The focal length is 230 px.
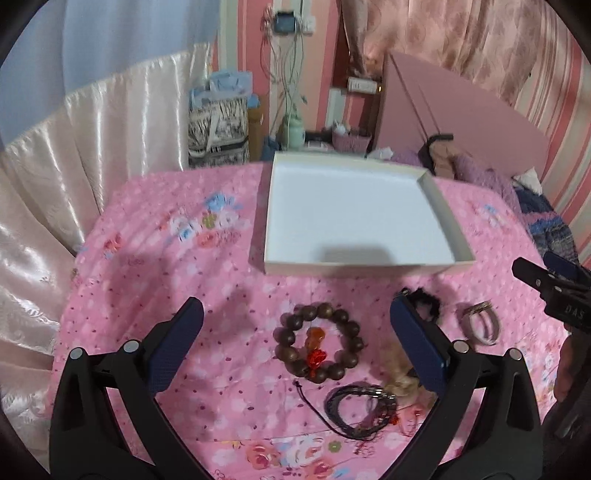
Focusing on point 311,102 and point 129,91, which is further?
point 311,102

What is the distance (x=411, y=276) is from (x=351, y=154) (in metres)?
0.927

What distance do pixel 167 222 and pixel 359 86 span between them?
102.9cm

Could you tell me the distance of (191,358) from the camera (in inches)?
8.13

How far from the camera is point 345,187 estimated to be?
0.406 m

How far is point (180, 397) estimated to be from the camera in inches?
6.88

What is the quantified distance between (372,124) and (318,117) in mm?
280

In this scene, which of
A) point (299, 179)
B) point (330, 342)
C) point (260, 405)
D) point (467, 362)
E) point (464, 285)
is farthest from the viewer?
point (299, 179)

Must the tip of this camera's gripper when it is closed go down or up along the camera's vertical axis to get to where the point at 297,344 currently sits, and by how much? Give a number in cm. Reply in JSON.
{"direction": "down", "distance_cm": 8.7}

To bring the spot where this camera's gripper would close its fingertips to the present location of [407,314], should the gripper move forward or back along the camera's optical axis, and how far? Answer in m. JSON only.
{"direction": "back", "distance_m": 0.043}

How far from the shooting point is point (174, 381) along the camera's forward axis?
0.185m

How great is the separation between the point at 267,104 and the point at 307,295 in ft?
3.337

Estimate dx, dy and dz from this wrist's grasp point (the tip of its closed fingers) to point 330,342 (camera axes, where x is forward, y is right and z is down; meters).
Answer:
(0.107, 0.041, 0.086)

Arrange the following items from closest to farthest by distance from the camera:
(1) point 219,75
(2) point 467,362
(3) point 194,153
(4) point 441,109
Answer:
(2) point 467,362 < (3) point 194,153 < (1) point 219,75 < (4) point 441,109

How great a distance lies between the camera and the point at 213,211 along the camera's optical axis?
1.088 ft

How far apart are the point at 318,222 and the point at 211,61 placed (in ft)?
3.229

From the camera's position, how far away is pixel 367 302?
27.0 cm

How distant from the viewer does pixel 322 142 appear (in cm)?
111.4

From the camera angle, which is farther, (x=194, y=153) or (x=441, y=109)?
(x=441, y=109)

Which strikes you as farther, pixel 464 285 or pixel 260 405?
pixel 464 285

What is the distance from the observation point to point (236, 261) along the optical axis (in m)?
0.293

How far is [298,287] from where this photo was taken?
0.280m

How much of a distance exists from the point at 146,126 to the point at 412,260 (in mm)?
627

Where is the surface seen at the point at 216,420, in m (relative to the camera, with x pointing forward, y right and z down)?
(0.167, -0.081, 0.190)

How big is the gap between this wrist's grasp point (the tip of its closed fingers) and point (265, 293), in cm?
15.1

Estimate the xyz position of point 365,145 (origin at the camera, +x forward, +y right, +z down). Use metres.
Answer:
(1.062, 0.360, -0.460)

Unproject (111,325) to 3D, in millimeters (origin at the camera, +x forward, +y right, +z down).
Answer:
(204, -235, 115)
